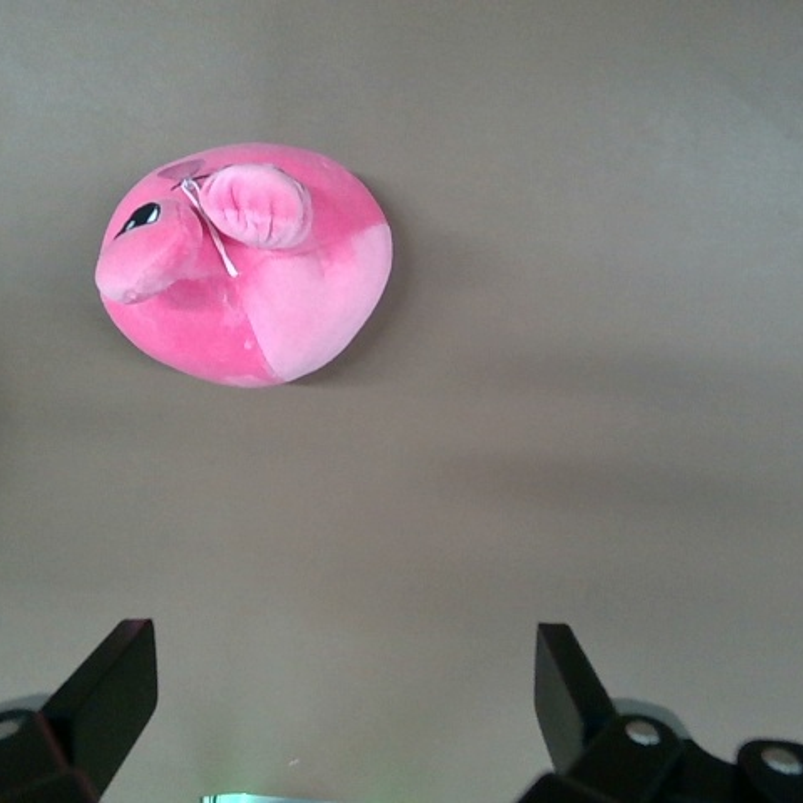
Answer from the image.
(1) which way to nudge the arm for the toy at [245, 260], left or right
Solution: My answer: left.
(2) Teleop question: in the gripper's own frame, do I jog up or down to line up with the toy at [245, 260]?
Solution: The gripper should go up.
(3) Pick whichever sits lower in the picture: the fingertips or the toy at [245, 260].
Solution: The fingertips are lower in the picture.
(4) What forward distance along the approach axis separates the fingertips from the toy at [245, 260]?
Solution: 201 millimeters from the fingertips.
